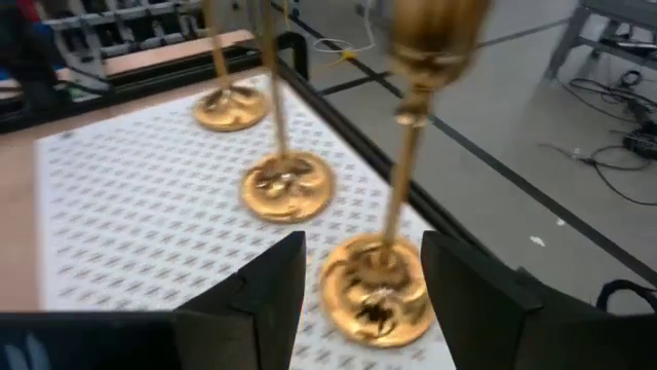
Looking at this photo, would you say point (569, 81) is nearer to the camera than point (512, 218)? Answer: No.
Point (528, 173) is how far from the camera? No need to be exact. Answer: Roughly 166 centimetres.
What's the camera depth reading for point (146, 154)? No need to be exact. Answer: 26 centimetres, roughly.
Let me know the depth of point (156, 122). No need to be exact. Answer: 29 centimetres or so.
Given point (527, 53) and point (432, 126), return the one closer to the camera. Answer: point (432, 126)
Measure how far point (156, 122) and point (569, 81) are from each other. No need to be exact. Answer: The distance is about 278 centimetres.
